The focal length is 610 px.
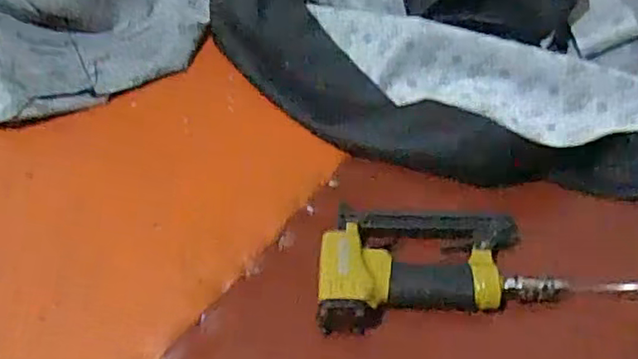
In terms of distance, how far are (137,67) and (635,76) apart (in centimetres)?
61.0

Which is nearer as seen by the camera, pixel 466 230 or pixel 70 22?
pixel 466 230

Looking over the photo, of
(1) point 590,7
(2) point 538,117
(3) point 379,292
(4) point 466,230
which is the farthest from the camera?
(1) point 590,7

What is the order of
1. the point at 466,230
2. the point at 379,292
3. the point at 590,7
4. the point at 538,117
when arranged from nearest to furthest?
the point at 379,292 < the point at 466,230 < the point at 538,117 < the point at 590,7

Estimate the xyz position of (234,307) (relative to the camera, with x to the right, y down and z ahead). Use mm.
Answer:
(-81, 124, 589)

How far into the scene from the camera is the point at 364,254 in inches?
23.10

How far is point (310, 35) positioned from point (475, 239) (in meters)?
0.35

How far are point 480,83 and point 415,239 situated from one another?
0.772ft

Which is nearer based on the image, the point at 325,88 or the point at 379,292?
the point at 379,292

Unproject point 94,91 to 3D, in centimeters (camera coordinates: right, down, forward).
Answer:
(-27.8, -10.9, 75.2)

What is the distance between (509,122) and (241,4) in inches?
15.22

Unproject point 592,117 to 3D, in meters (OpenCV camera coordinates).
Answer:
(0.318, -0.072, 0.707)

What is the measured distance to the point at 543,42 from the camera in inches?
29.49

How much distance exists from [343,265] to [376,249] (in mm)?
50

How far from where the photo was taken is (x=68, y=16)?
756 mm

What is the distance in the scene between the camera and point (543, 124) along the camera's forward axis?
716mm

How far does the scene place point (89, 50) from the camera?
2.501 feet

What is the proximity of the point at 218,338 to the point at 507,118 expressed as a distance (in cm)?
41.5

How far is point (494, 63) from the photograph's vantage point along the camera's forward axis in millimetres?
733

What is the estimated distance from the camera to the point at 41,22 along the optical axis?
0.75m

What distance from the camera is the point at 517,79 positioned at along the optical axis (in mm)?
726

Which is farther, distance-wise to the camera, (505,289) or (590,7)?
(590,7)

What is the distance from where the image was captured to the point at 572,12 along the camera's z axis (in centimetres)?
79.5
